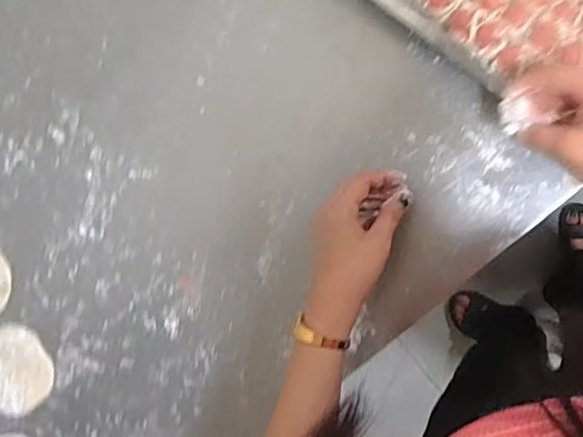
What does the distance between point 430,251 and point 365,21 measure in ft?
0.759

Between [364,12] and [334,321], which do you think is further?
[364,12]

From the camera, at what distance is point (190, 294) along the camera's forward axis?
60.6 centimetres

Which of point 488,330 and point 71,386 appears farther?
point 488,330

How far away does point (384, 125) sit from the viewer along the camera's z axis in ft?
1.783

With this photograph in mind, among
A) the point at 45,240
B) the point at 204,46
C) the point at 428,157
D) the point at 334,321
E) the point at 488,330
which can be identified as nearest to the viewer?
the point at 334,321

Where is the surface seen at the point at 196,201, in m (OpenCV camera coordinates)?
(-0.087, -0.016, 0.599)

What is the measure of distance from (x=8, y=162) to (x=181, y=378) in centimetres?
28.9

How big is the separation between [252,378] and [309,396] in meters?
0.154

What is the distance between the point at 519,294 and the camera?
4.034ft

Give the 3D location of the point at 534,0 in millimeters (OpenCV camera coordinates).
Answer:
(217, -196, 471)

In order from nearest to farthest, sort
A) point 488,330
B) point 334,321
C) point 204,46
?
point 334,321
point 204,46
point 488,330

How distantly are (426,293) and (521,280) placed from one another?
808 mm

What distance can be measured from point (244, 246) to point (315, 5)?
0.246 meters

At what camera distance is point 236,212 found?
587 mm

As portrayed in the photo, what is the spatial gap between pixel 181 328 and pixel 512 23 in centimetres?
43.6

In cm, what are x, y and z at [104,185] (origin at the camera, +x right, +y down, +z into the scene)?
(-18.0, -3.3, 63.3)

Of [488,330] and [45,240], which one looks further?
[488,330]

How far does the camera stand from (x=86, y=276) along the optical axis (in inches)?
25.28

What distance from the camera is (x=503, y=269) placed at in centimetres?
125.1

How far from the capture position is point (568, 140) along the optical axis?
0.362 m

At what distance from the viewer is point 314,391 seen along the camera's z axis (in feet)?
1.458

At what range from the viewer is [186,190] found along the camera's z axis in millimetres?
602
